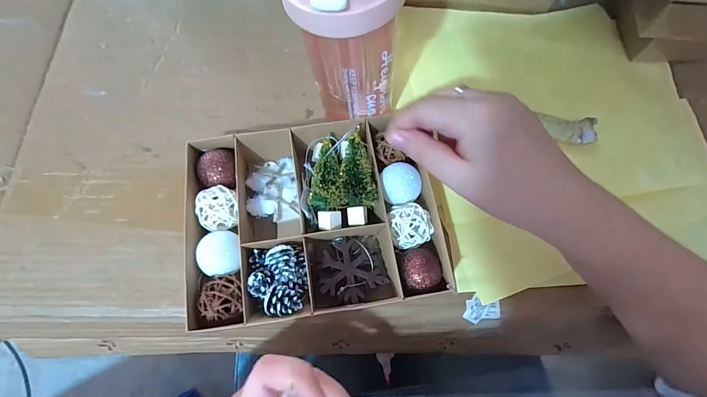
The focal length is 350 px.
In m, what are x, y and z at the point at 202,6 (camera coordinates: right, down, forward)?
(-0.180, -0.230, 0.413)

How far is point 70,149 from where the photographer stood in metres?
0.346

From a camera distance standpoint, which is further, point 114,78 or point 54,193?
point 114,78

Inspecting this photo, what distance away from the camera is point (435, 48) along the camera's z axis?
39.2cm

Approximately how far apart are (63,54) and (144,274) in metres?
0.274

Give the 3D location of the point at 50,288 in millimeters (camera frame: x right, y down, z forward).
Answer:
(-267, 80, 306)

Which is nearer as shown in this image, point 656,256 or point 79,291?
point 656,256

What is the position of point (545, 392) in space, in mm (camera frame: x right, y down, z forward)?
(211, 214, 381)

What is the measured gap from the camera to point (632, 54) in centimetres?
39.3

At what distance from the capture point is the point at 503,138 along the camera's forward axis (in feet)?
0.698

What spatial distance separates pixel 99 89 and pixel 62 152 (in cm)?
7.8

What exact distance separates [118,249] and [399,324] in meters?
0.265

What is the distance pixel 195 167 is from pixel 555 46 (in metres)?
0.413

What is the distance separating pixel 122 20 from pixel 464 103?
41.4cm

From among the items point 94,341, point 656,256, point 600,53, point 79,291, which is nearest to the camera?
point 656,256

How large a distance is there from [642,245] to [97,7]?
1.918ft

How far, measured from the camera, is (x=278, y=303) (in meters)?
0.261

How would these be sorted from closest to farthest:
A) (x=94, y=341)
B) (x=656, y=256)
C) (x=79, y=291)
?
1. (x=656, y=256)
2. (x=79, y=291)
3. (x=94, y=341)

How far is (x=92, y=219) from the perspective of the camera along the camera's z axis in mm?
329

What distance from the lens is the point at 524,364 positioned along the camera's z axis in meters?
0.399

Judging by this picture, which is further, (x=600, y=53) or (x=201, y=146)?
(x=600, y=53)

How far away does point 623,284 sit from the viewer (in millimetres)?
245

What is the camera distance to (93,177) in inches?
13.48
